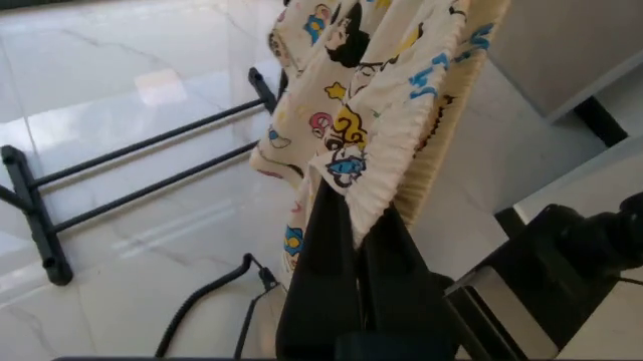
In this image, the depth of point <492, 243> is roughly 1079 mm.
